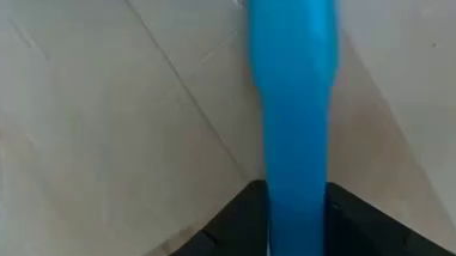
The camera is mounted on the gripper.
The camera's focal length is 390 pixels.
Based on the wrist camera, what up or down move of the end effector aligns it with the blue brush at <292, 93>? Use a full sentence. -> For the arm to point straight at the blue brush at <292, 93>, its up/down shift in the gripper's own frame is 1.3 inches up.
